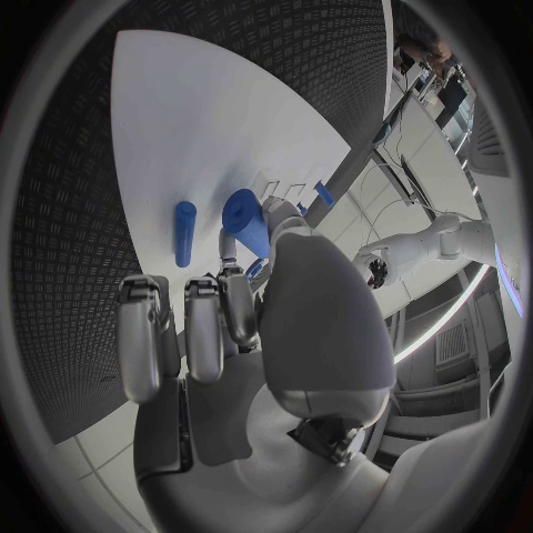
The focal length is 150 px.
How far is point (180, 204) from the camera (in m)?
0.086
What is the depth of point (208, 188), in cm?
9.9
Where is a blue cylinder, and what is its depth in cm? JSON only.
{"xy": [185, 211], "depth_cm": 8.6}
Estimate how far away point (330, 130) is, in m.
0.158
